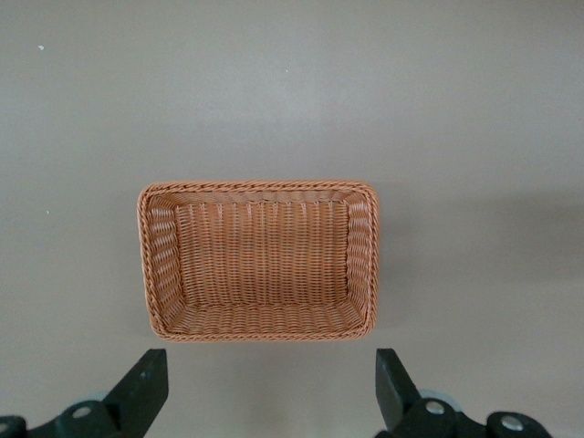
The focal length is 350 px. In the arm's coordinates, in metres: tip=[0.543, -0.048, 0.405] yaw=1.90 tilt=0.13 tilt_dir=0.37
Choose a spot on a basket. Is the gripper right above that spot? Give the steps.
Basket: at (250, 260)
Going straight down, the gripper lands at: (286, 207)
Error right in the image: about -0.060 m
Error up in the image: about -0.084 m
Image right, in the arm's axes = (cos(yaw), sin(yaw)) = (cos(1.90), sin(1.90)) = (-0.323, 0.946)
Image up, in the arm's axes = (-sin(yaw), cos(yaw)) = (-0.946, -0.323)
Move = error right * image right + error up * image up = -0.060 * (-0.323, 0.946) + (-0.084) * (-0.946, -0.323) = (0.099, -0.030) m
New position = tip + move = (0.543, -0.048) + (0.099, -0.030) = (0.642, -0.078) m
Length of the move = sqrt(0.099^2 + (-0.030)^2) = 0.103 m
Lined up (within 0.02 m)? 0.103 >= 0.02, so no
